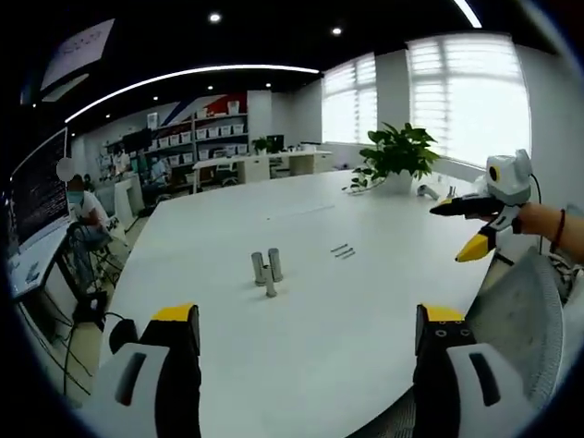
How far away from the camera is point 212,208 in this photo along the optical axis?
0.79m

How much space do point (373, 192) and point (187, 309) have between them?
37.25 inches

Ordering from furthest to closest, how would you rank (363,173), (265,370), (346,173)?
1. (346,173)
2. (363,173)
3. (265,370)

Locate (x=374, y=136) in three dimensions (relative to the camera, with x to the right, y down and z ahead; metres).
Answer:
(0.416, -0.425, 0.869)

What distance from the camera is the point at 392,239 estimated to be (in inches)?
18.77

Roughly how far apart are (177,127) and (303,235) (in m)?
5.52

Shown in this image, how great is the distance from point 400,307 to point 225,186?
15.857 feet

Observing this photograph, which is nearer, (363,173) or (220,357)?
(220,357)

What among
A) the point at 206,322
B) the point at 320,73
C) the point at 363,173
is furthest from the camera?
the point at 320,73

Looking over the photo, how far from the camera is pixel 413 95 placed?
1.97m

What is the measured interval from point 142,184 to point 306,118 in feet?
14.60

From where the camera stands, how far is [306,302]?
307 millimetres

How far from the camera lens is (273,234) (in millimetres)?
544

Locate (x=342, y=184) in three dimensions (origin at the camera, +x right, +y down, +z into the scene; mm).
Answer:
(281, -195, 1058)

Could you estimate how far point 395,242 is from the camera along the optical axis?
18.17 inches

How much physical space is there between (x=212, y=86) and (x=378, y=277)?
19.821ft

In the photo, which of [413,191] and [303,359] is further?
[413,191]

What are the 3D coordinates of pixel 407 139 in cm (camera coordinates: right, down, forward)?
(55.4, -39.4, 77.4)

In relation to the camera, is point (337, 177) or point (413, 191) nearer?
point (413, 191)

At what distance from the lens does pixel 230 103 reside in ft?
15.07

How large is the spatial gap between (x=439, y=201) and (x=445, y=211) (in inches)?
26.42

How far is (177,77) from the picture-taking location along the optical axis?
130.06 inches

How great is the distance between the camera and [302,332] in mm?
251
